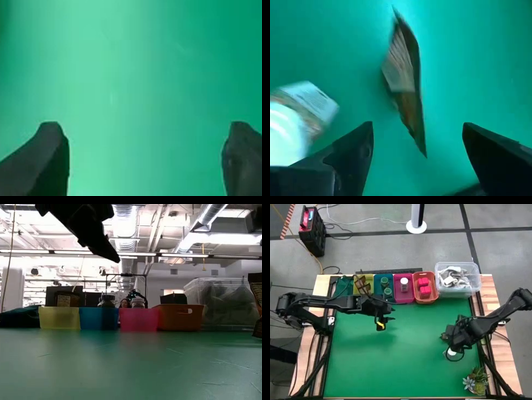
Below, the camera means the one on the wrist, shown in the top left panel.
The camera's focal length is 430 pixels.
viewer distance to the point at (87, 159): 28.3 cm
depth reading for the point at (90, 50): 32.0 cm
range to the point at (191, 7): 33.0 cm
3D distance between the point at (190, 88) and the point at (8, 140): 12.9 cm
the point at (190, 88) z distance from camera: 30.1 cm
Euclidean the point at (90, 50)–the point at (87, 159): 8.4 cm
